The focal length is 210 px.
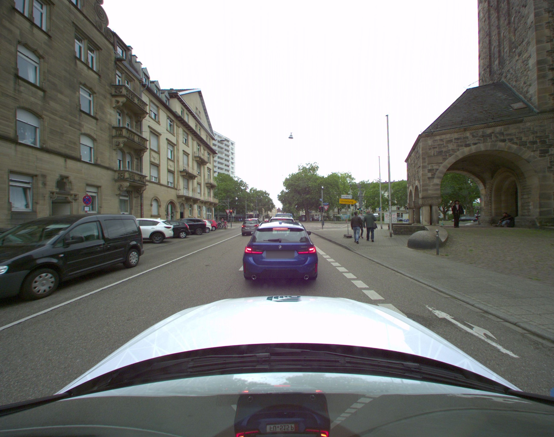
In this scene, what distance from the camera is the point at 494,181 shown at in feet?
52.4

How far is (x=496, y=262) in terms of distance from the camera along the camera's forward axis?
240 inches

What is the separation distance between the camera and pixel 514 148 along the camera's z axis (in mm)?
11972

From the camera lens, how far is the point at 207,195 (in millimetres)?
40303

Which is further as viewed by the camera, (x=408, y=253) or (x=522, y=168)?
(x=522, y=168)

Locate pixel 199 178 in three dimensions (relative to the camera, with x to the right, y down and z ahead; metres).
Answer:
(-14.40, -6.81, 36.92)

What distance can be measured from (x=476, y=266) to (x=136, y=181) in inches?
920

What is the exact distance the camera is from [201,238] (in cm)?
1854

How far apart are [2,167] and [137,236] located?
33.7ft

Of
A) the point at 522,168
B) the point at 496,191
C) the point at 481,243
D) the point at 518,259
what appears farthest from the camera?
the point at 496,191

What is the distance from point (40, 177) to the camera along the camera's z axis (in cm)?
1231

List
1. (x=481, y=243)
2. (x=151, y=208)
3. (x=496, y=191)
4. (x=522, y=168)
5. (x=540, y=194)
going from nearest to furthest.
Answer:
(x=481, y=243), (x=540, y=194), (x=522, y=168), (x=496, y=191), (x=151, y=208)

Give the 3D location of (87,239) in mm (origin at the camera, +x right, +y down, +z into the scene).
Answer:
(-4988, 563, 5342)

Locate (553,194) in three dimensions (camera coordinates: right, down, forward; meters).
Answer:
(14.92, -1.25, 11.33)

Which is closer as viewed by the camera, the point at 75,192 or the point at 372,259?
the point at 372,259

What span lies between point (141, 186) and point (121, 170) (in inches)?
79.6

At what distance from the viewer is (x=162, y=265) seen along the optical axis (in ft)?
23.8

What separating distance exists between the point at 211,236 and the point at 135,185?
8528mm

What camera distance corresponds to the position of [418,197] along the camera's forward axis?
16.6 metres

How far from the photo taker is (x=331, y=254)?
858cm

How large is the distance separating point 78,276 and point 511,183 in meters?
24.1

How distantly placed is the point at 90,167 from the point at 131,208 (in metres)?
5.14

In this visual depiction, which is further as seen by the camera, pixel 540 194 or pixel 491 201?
pixel 491 201
